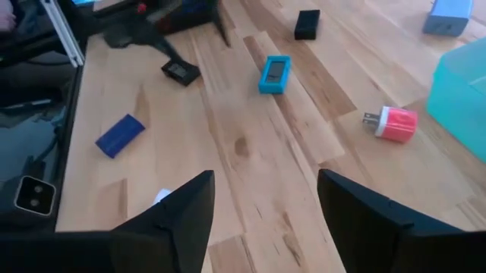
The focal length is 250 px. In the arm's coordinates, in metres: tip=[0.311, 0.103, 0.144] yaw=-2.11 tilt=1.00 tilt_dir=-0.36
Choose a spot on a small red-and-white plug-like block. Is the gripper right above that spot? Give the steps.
Small red-and-white plug-like block: at (396, 122)
Spot straight below the gripper: (303, 248)
Gap right in the image ≈ 0.112 m
Gap up in the image ≈ 0.113 m
Image right, in the arm's axes = (cos(yaw), sin(yaw)) = (cos(-2.11), sin(-2.11)) = (-0.513, -0.858)
Image up, in the arm's axes = (-sin(yaw), cos(yaw)) = (0.858, -0.513)
Move = gap right × image right + gap up × image up = 0.112 × (-0.513, -0.858) + 0.113 × (0.858, -0.513) = (0.039, -0.154) m
New position = tip + move = (0.311, 0.103) + (0.039, -0.154) = (0.350, -0.051) m
Length of the move = √(0.039² + (-0.154)²) = 0.159 m
Lined up (within 0.02 m)? 0.159 ≥ 0.02, so no
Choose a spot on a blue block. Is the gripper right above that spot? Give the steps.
Blue block: at (448, 19)
Spot straight below the gripper: (303, 248)
Gap right in the image ≈ 0.228 m
Gap up in the image ≈ 0.273 m
Image right, in the arm's axes = (cos(yaw), sin(yaw)) = (cos(-2.11), sin(-2.11)) = (-0.513, -0.858)
Image up, in the arm's axes = (-sin(yaw), cos(yaw)) = (0.858, -0.513)
Move = gap right × image right + gap up × image up = 0.228 × (-0.513, -0.858) + 0.273 × (0.858, -0.513) = (0.117, -0.336) m
New position = tip + move = (0.311, 0.103) + (0.117, -0.336) = (0.428, -0.233) m
Length of the move = √(0.117² + (-0.336)²) = 0.356 m
Lined up (within 0.02 m)? 0.356 ≥ 0.02, so no
